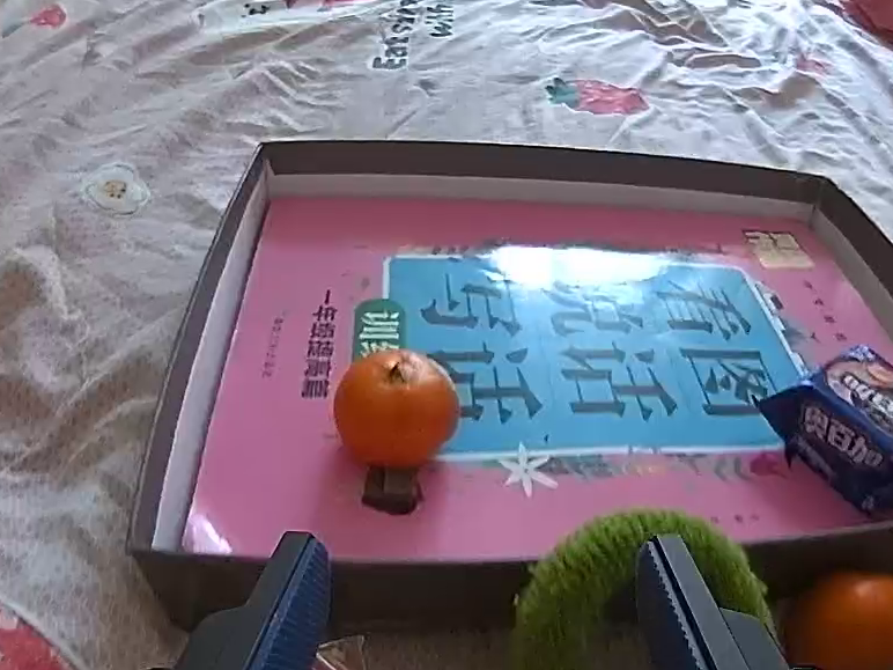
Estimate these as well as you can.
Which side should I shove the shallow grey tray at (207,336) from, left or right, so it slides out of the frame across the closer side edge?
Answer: right
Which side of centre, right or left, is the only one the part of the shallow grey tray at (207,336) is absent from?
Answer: right
